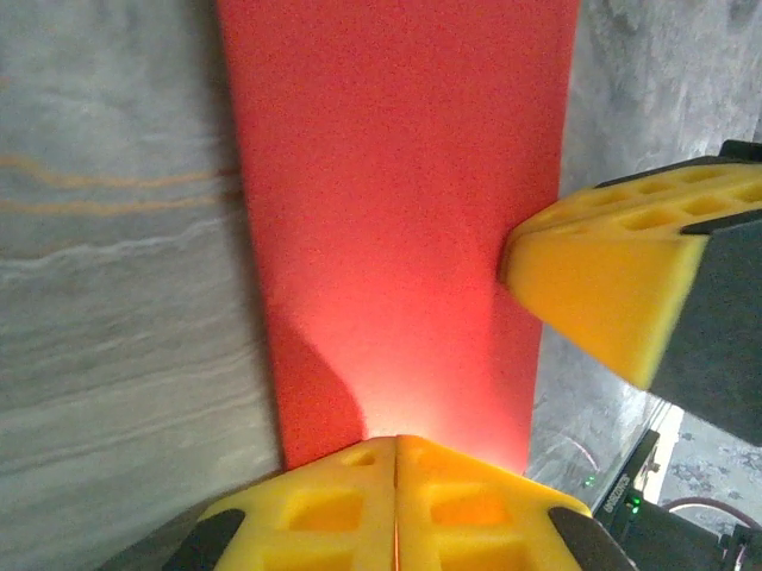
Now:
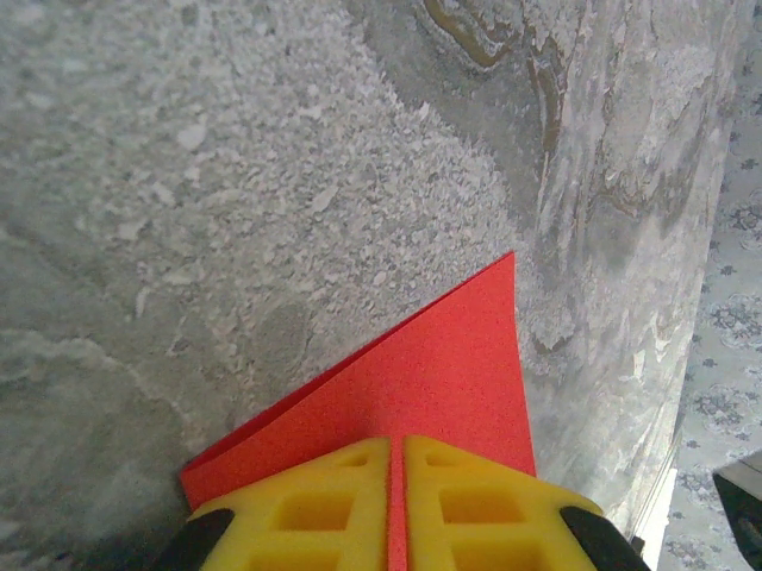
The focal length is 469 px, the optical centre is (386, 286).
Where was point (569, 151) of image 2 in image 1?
out of view
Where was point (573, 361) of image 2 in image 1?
[632, 76]
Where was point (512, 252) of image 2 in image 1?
out of view
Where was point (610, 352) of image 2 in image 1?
[664, 125]
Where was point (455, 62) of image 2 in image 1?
out of view
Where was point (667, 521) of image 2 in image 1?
[675, 441]
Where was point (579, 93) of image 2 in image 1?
out of view
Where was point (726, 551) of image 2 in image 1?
[735, 470]
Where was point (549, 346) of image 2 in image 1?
[612, 7]
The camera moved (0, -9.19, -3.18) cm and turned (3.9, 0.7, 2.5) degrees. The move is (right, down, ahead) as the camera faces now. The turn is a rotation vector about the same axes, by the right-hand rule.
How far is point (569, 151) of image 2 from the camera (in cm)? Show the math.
Match in image 1: out of view, so can't triangulate
Estimated depth ≈ 14.6 cm
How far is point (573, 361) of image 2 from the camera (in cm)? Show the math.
Match in image 1: (632, 76)
Lens distortion: small
Corrected for the turn = (632, 76) rotated by (-3.9, -0.7, -2.5) degrees = (610, 104)
Shift in y = 104 − 361 = -257 px
Pixels from centre = 104 − 286 = -182 px
Depth = (focal length × move down − pixels from centre × move ahead) / shift = (469 × (-9.19) − (-182) × (-3.18)) / (-257) = (-4310.11 − 578.76) / (-257) = -4888.87 / (-257) = 19.0 cm
